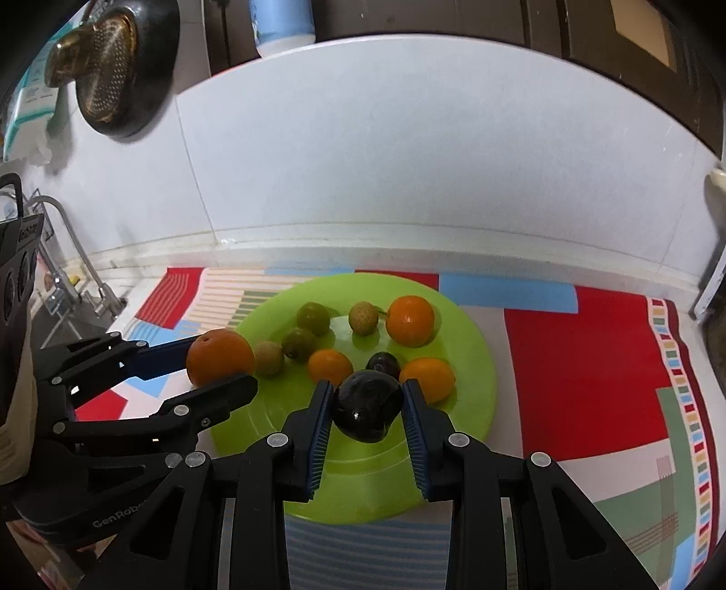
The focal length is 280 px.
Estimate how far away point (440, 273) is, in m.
0.274
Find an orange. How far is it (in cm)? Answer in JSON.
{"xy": [220, 353], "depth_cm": 13.4}
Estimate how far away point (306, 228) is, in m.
0.289
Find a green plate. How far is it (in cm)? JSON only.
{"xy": [366, 484], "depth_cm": 14.4}
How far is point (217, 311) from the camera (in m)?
0.287
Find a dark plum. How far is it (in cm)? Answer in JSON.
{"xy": [369, 400], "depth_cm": 10.4}
